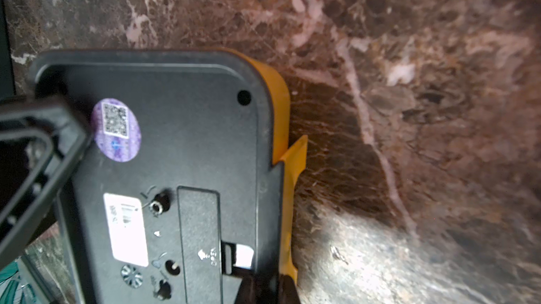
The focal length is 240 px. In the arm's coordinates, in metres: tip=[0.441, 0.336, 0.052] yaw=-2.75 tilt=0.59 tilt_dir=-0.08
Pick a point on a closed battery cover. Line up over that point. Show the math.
Closed battery cover: at (200, 249)
Going straight down, the gripper lands at: (300, 241)
Gap right in the image ≈ -0.028 m
Gap up in the image ≈ 0.011 m, after correcting for the viewing angle (in raw pixels, the point is below the landing spot)
Image right, in the arm's axes = (cos(yaw), sin(yaw)) = (cos(-2.75), sin(-2.75)) = (-0.924, -0.382)
Image up, in the arm's axes = (-sin(yaw), cos(yaw)) = (0.382, -0.924)
Move = gap right * image right + gap up * image up = -0.028 * (-0.924, -0.382) + 0.011 * (0.382, -0.924) = (0.030, 0.001) m
Target = tip + move = (0.441, 0.336) + (0.030, 0.001) = (0.471, 0.337) m
Distance to move = sqrt(0.030^2 + 0.001^2) = 0.030 m
Lined up already (within 0.02 m)? 0.030 >= 0.02, so no
